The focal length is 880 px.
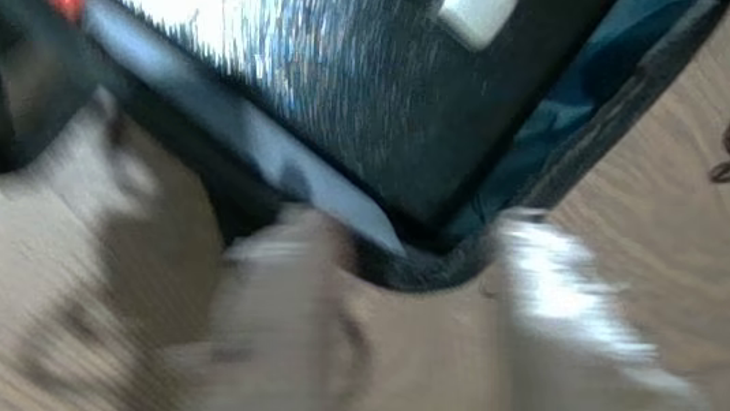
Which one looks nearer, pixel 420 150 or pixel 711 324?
pixel 420 150

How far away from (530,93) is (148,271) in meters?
0.246

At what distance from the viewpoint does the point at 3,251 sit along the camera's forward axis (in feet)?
1.598

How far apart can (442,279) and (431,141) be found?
5.9 centimetres

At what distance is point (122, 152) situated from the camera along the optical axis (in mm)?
494

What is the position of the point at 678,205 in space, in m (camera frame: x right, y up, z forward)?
(0.205, -0.001, 0.586)

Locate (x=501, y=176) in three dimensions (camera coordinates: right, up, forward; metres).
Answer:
(0.058, 0.011, 0.384)

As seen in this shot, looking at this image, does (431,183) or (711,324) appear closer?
(431,183)

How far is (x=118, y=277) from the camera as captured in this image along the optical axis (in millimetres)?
505

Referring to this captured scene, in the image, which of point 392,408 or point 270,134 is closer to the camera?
point 270,134

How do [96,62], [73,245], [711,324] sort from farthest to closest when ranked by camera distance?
1. [711,324]
2. [73,245]
3. [96,62]

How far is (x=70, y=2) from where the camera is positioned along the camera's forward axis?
0.325 m

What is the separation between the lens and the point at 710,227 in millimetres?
595

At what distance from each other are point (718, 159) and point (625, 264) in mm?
91

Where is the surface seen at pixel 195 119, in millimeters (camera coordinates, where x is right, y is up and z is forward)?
(-65, 32, 340)

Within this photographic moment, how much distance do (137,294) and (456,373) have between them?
0.686ft

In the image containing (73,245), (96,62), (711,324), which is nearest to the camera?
(96,62)

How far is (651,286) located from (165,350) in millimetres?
321

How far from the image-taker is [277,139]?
1.167 feet

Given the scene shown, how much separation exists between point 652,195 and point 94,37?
0.385 meters

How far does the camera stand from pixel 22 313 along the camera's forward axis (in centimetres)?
49.4

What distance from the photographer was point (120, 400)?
517 millimetres

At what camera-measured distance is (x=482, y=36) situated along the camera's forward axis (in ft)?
1.231
